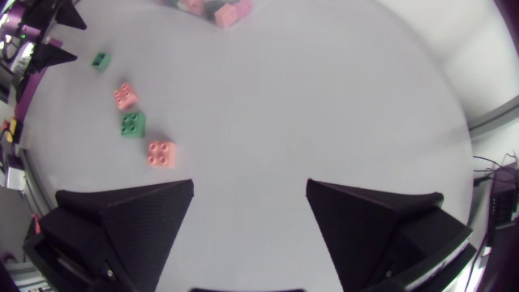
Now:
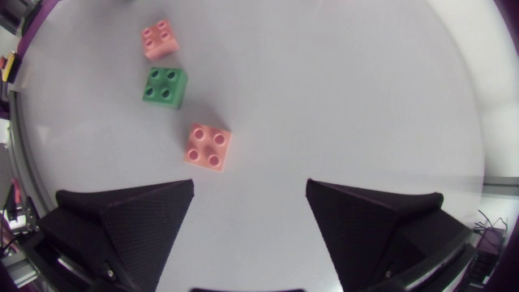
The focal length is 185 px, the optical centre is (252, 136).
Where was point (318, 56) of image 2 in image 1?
[225, 78]
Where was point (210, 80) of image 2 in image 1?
[158, 115]
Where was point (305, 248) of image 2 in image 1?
[246, 218]
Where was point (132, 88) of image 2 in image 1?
[115, 131]
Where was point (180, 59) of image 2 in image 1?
[139, 106]
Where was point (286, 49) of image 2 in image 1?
[202, 81]
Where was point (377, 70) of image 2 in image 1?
[279, 69]
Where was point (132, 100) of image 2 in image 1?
[116, 138]
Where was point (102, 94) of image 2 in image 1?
[96, 138]
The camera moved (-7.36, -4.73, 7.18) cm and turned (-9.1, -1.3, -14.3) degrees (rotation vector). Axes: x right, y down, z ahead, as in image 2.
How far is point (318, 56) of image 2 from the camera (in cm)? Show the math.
Same point in image 1: (225, 78)
Lens distortion: too large to triangulate
Depth ≈ 16.7 cm
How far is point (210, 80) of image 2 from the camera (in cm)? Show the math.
Same point in image 1: (158, 115)
Lens distortion: too large to triangulate
Depth ≈ 15.7 cm
